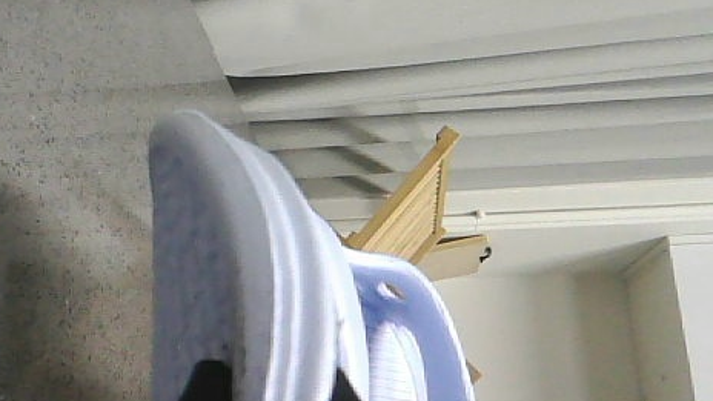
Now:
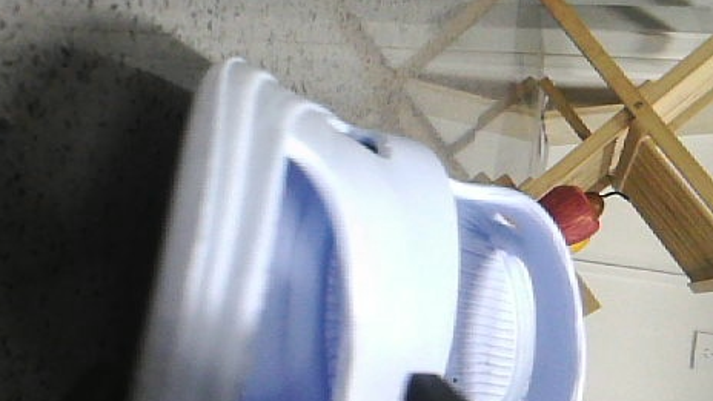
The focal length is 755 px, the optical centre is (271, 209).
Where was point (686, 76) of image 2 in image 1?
[380, 226]
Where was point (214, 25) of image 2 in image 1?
out of view
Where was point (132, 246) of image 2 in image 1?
out of view
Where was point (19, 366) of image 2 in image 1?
out of view
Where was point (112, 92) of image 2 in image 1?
out of view
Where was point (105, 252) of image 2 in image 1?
out of view
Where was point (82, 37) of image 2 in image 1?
out of view
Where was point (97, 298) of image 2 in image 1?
out of view
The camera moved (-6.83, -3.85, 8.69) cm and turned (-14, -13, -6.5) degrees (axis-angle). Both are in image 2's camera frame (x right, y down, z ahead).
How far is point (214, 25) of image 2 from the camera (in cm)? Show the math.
In image 1: out of view, so can't triangulate
Estimated depth ≈ 19.6 cm
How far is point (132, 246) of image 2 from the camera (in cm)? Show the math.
In image 1: out of view, so can't triangulate
Estimated depth ≈ 17.4 cm
